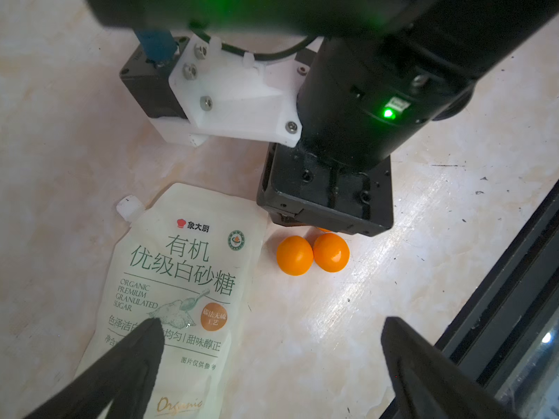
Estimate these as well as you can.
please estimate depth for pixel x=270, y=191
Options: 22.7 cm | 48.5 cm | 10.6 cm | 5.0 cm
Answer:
10.6 cm
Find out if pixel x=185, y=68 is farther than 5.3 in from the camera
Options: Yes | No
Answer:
No
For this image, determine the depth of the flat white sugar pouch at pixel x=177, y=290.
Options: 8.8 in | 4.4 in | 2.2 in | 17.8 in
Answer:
8.8 in
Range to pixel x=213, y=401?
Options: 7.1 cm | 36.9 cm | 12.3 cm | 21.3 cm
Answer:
21.3 cm
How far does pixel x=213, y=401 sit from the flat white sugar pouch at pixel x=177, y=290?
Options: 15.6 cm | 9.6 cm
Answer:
9.6 cm
